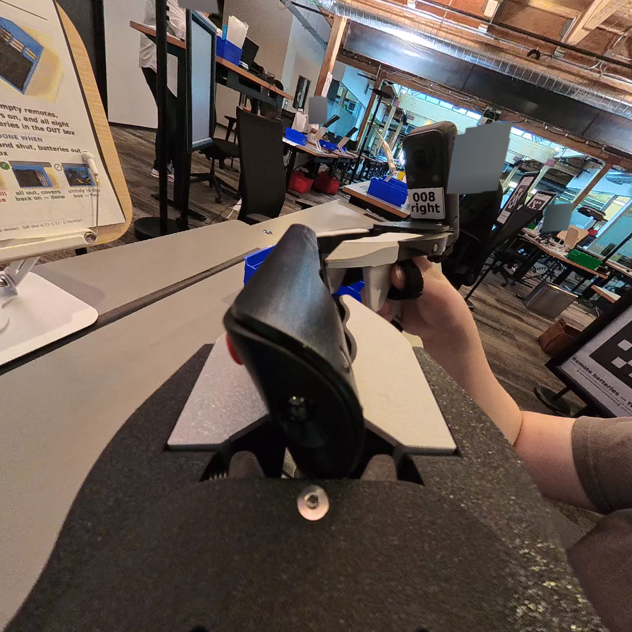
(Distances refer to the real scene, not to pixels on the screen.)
A straight line from the spot at (23,244) to the spot at (429,401) would be 36.8 centimeters long.
Judging by eye, the spot at (624,225) is 481.1 centimeters from the camera.
The depth of the spot at (246,539) is 4.4 centimeters.
In terms of distance to the camera, between the spot at (23,244) and the spot at (429,401) the larger belongs to the spot at (23,244).
The camera's distance to the spot at (538,347) comes out to 271.7 centimeters.
